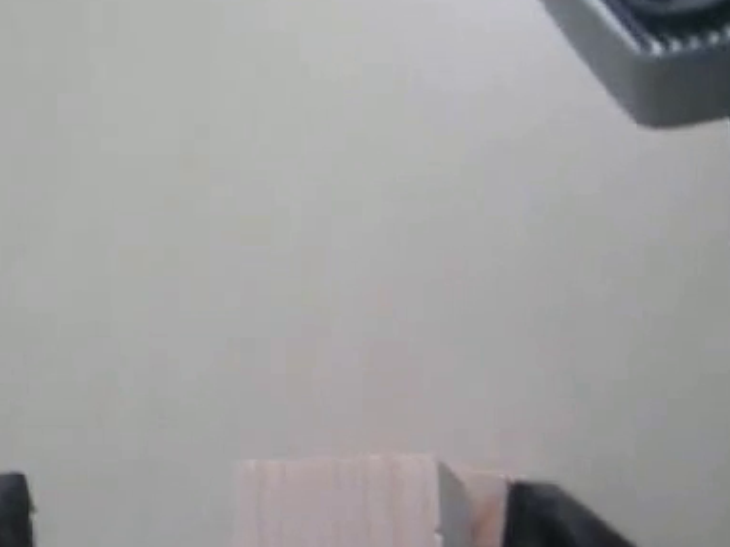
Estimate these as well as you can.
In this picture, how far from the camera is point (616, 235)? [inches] 16.6 in
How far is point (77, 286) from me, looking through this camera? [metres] 0.475 m
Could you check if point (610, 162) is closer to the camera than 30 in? yes
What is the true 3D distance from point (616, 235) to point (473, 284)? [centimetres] 6.4 cm
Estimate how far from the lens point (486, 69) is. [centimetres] 46.5 cm
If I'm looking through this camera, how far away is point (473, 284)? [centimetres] 42.8 cm
